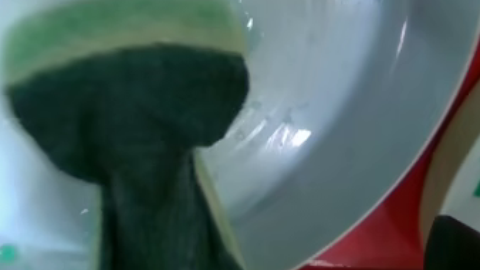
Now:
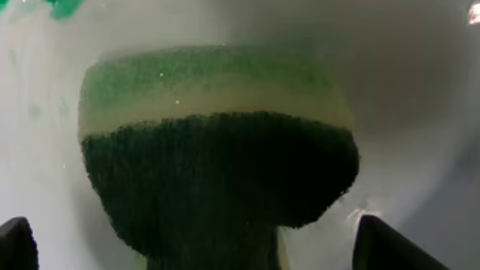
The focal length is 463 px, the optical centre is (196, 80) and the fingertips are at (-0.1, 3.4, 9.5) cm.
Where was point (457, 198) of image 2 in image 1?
[368, 100]
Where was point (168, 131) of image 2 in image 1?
[77, 70]
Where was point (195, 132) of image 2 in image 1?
[100, 67]
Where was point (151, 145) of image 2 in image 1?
[65, 85]
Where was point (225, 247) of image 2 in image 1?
[146, 169]
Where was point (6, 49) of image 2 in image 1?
out of view
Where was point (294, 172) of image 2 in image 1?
[193, 94]
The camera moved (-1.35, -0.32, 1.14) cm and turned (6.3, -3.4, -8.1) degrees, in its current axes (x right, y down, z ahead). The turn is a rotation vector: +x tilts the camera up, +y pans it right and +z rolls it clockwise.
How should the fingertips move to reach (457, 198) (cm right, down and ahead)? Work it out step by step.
In image 1: (368, 100)
Lens distortion: small
With the camera's turn undone = (368, 100) rotated by (-6.3, 3.4, 8.1) degrees = (394, 180)
Parallax in x = 394 - 457 = -63 px
Pixels from centre = 394 - 196 = 198 px
Depth = (focal length × move right - pixels from centre × move ahead) / parallax = (463 × (-1.35) - 198 × 1.14) / (-63) = (-625.05 - 225.72) / (-63) = -850.77 / (-63) = 13.5 cm
Right of the camera = (x - centre x) × depth / focal length = (457 - 196) × 13.5 / 463 = 7.6 cm
Down from the camera = (y - centre y) × depth / focal length = (198 - 80) × 13.5 / 463 = 3.4 cm
From the fingertips = (right, down, depth) - fingertips = (7.6, 3.4, 13.5) - (-0.1, 3.4, 9.5) = (7.7, 0.0, 4.0) cm
Would the fingertips close on that exact spot? no
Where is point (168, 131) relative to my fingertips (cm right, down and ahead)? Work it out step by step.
In image 1: (77, 70)
Lens distortion: small
With the camera's turn undone = (77, 70) rotated by (-6.3, 3.4, 8.1) degrees = (105, 106)
Parallax in x = 105 - 168 = -63 px
Pixels from centre = 105 - 196 = -91 px
Depth = (focal length × move right - pixels from centre × move ahead) / parallax = (463 × (-1.35) - (-91) × 1.14) / (-63) = (-625.05 - (-103.74)) / (-63) = -521.31 / (-63) = 8.3 cm
Right of the camera = (x - centre x) × depth / focal length = (168 - 196) × 8.3 / 463 = -0.5 cm
Down from the camera = (y - centre y) × depth / focal length = (131 - 80) × 8.3 / 463 = 0.9 cm
From the fingertips = (right, down, depth) - fingertips = (-0.5, 0.9, 8.3) - (-0.1, 3.4, 9.5) = (-0.4, -2.5, -1.2) cm
Would the fingertips close on that exact spot? no
